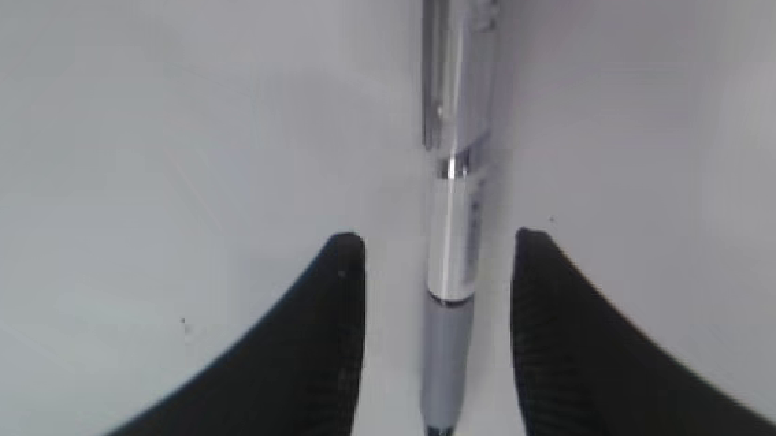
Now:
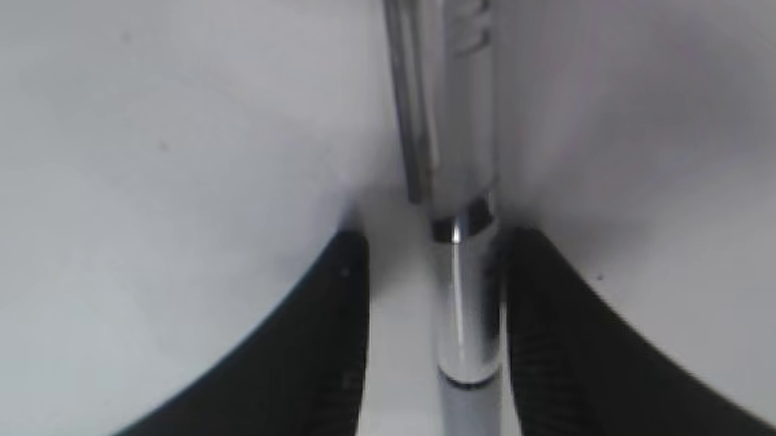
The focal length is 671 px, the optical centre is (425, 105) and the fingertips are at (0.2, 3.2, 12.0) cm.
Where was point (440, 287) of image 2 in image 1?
[435, 219]
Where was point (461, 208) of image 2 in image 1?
[460, 152]
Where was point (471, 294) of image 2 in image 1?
[459, 224]
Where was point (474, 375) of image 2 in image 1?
[453, 293]
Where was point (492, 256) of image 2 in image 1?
[479, 193]
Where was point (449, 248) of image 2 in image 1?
[446, 184]
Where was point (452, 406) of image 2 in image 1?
[433, 321]
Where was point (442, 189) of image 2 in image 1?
[448, 137]
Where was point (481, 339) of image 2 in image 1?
[462, 262]
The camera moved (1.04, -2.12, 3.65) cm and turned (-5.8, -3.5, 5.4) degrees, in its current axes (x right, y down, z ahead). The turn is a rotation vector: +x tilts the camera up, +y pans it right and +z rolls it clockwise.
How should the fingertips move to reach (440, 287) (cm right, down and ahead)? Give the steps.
In image 1: (435, 219)
Lens distortion: small
Without the rotation = (435, 219) rotated by (5.8, 3.5, -5.4) degrees = (483, 147)
Disparity in y = 147 - 287 = -140 px
Pixels from centre = 147 - 105 = 42 px
Depth = (focal length * move down - pixels from centre * move ahead) / disparity = (671 * (-2.12) - 42 * 3.65) / (-140) = (-1422.52 - 153.3) / (-140) = -1575.82 / (-140) = 11.3 cm
Right of the camera = (x - centre x) * depth / focal length = (440 - 425) * 11.3 / 671 = 0.3 cm
Down from the camera = (y - centre y) * depth / focal length = (287 - 105) * 11.3 / 671 = 3.1 cm
Offset = (right, down, depth) - fingertips = (0.3, 3.1, 11.3) - (0.2, 3.2, 12.0) = (0.1, -0.1, -0.7) cm
Would the fingertips close on that exact spot? yes
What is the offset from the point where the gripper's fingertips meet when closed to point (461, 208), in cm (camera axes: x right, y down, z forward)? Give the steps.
In image 1: (460, 152)
Lens distortion: small
Without the rotation = (460, 152) rotated by (5.8, 3.5, -5.4) degrees = (502, 79)
Disparity in y = 79 - 208 = -129 px
Pixels from centre = 79 - 105 = -26 px
Depth = (focal length * move down - pixels from centre * move ahead) / disparity = (671 * (-2.12) - (-26) * 3.65) / (-129) = (-1422.52 - (-94.9)) / (-129) = -1327.62 / (-129) = 10.3 cm
Right of the camera = (x - centre x) * depth / focal length = (461 - 425) * 10.3 / 671 = 0.6 cm
Down from the camera = (y - centre y) * depth / focal length = (208 - 105) * 10.3 / 671 = 1.6 cm
Offset = (right, down, depth) - fingertips = (0.6, 1.6, 10.3) - (0.2, 3.2, 12.0) = (0.4, -1.6, -1.7) cm
Would the fingertips close on that exact spot? no
